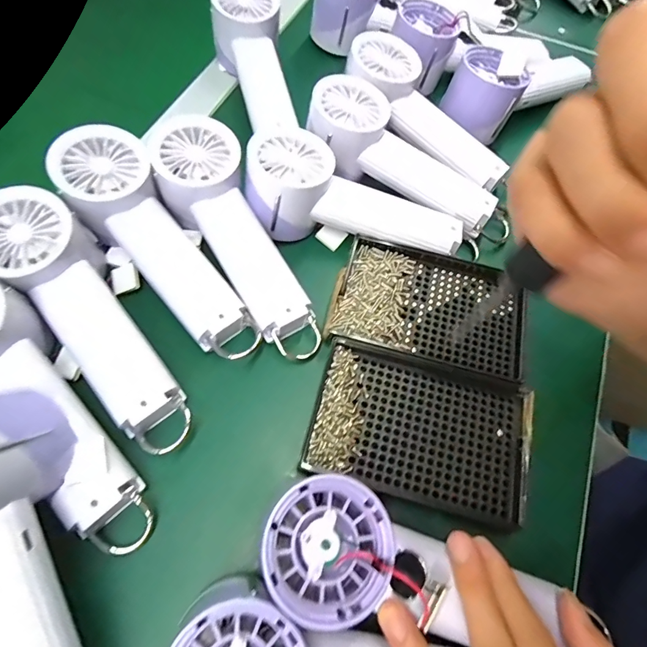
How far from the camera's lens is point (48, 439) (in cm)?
20.7

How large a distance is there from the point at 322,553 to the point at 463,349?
16.7 centimetres

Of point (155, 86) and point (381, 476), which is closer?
point (381, 476)

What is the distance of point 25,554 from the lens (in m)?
0.188

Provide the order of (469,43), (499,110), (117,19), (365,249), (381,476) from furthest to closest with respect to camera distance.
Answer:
(117,19) > (469,43) > (499,110) > (365,249) > (381,476)

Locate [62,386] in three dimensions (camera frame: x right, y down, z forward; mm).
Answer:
(-164, 40, 251)

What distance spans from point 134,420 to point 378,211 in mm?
228

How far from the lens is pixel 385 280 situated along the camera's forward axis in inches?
12.01

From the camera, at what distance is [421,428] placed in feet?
0.866

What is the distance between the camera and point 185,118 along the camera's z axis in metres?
0.298

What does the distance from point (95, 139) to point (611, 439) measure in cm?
58.9

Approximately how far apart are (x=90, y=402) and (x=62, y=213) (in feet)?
0.411

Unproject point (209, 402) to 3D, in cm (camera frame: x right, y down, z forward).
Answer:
(-8.2, 5.7, 28.9)

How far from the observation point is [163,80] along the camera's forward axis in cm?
100.8

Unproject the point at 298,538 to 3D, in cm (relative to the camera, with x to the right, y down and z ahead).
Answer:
(-1.2, 10.7, 19.9)

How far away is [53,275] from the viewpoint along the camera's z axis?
0.258 m

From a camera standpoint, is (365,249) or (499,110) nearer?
(365,249)

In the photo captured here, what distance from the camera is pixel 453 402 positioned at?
0.274 metres

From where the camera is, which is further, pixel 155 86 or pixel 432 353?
pixel 155 86

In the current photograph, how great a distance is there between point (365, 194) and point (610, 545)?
15.28 inches

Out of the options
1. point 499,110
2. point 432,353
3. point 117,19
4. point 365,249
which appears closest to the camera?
point 432,353

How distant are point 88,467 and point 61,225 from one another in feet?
0.505

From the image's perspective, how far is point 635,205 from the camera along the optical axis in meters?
0.114
